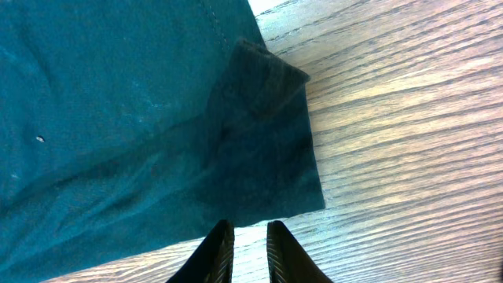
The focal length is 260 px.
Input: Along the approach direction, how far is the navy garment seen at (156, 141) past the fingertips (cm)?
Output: 5.7 centimetres
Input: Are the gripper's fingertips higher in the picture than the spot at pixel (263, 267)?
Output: yes
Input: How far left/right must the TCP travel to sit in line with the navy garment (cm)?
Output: 5.2 centimetres left
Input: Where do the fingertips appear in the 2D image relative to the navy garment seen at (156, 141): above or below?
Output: below
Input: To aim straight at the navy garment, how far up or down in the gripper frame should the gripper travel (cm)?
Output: 1.1 centimetres up
